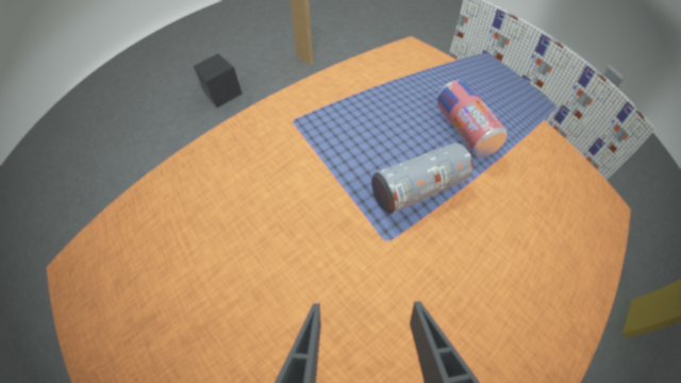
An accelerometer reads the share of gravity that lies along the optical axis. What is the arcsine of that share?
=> About 59°.
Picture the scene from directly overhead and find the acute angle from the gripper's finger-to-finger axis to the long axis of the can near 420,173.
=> About 24°.
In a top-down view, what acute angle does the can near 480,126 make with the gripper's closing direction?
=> About 73°.
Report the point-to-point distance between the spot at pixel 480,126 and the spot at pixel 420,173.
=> About 0.136 metres.
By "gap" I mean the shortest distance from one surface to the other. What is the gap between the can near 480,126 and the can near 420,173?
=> About 0.032 metres.
